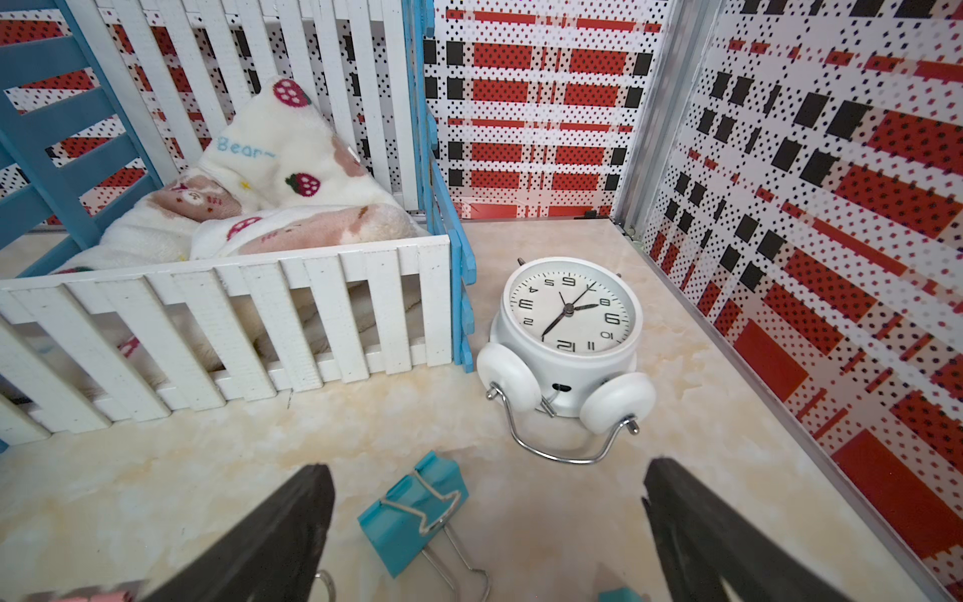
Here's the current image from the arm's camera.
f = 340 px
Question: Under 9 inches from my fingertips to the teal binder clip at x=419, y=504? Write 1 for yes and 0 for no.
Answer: 1

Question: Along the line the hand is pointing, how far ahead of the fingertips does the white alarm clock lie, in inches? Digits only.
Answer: 4.4

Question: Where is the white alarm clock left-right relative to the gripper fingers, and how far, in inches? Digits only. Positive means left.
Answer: -1.8

